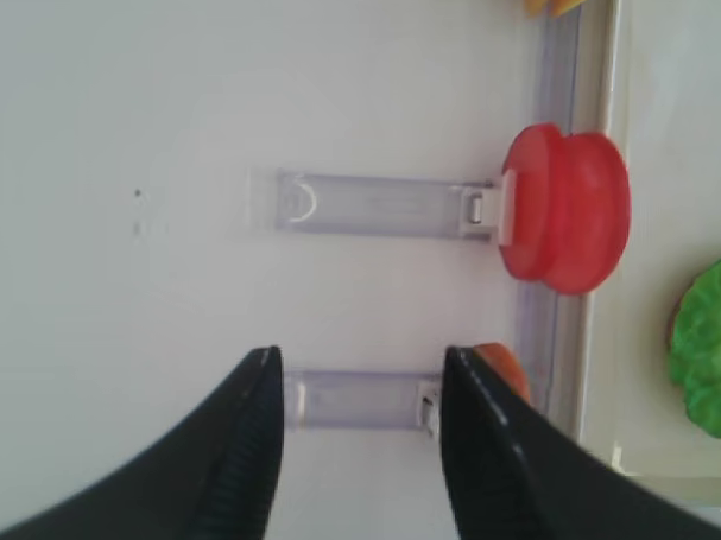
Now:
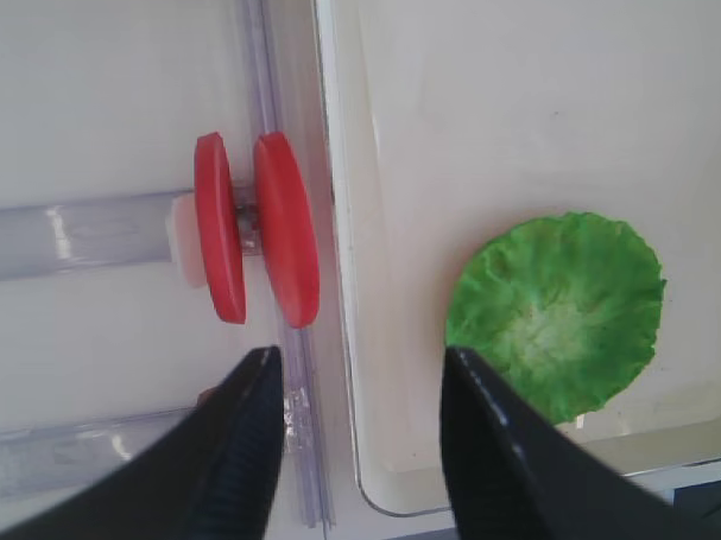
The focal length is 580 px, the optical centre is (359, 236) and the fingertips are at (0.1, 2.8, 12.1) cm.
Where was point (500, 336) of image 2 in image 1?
[719, 348]
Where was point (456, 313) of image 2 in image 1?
[684, 320]
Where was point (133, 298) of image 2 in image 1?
[414, 266]
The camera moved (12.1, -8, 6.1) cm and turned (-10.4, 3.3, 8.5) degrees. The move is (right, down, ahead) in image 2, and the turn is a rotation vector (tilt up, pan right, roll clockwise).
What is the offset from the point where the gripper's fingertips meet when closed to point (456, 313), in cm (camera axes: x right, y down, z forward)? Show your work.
In image 1: (684, 320)
Lens distortion: small
Without the rotation = (684, 320) rotated by (10.4, -3.3, -8.5) degrees = (642, 169)
Shift in x = 642 - 456 = 186 px
Pixels from centre = 642 - 359 = 283 px
Depth = (focal length · move right - pixels from centre · move ahead) / shift = (580 · 12.1 - 283 · 6.1) / 186 = (7018 - 1726.3) / 186 = 5291.7 / 186 = 28.4 cm
Right of the camera = (x - centre x) · depth / focal length = (456 - 359) · 28.4 / 580 = 4.7 cm
Down from the camera = (y - centre y) · depth / focal length = (313 - 236) · 28.4 / 580 = 3.8 cm
From the fingertips = (right, down, depth) - fingertips = (4.7, 3.8, 28.4) - (0.1, 2.8, 12.1) = (4.6, 1.0, 16.3) cm
Between the fingers? no
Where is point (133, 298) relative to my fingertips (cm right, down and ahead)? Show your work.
In image 1: (414, 266)
Lens distortion: small
Without the rotation = (414, 266) rotated by (10.4, -3.3, -8.5) degrees = (377, 155)
Shift in x = 377 - 133 = 244 px
Pixels from centre = 377 - 359 = 18 px
Depth = (focal length · move right - pixels from centre · move ahead) / shift = (580 · 12.1 - 18 · 6.1) / 244 = (7018 - 109.8) / 244 = 6908.2 / 244 = 28.3 cm
Right of the camera = (x - centre x) · depth / focal length = (133 - 359) · 28.3 / 580 = -11.0 cm
Down from the camera = (y - centre y) · depth / focal length = (298 - 236) · 28.3 / 580 = 3.0 cm
From the fingertips = (right, down, depth) - fingertips = (-11.0, 3.0, 28.3) - (0.1, 2.8, 12.1) = (-11.1, 0.2, 16.2) cm
Between the fingers? no
